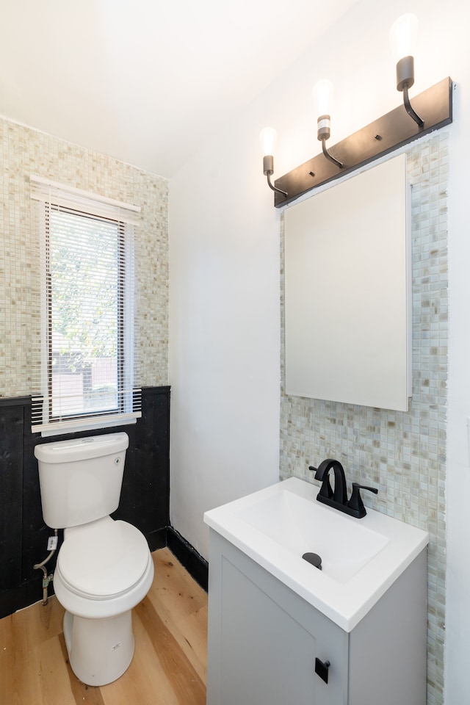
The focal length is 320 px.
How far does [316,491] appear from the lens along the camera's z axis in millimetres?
1185

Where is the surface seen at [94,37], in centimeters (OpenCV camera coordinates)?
(-52, -117, 119)

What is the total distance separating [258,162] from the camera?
1.46 metres

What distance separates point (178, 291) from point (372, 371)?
140 cm

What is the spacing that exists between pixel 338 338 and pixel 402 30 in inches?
32.4

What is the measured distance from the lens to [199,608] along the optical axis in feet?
5.50

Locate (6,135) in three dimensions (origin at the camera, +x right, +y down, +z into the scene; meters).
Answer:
(-1.14, -1.08, 1.60)

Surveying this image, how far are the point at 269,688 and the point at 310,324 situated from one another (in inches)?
41.3

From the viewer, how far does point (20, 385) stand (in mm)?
1640

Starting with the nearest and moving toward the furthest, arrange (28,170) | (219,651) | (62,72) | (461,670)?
(461,670) → (219,651) → (62,72) → (28,170)

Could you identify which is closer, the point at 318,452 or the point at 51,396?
the point at 318,452

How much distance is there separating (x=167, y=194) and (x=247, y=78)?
3.13 ft

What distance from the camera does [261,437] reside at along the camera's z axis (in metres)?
1.45

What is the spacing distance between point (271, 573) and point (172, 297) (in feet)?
5.50

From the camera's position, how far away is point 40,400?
5.48 feet

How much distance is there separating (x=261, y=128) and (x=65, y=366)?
155cm

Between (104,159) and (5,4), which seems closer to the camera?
(5,4)

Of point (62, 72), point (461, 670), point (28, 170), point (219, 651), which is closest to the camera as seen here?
point (461, 670)

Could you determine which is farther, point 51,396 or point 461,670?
point 51,396

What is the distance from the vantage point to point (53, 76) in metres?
1.36

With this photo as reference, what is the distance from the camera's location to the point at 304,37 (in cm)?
118

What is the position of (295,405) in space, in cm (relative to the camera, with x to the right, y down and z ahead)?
(24, 21, 129)

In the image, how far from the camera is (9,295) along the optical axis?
1605 millimetres
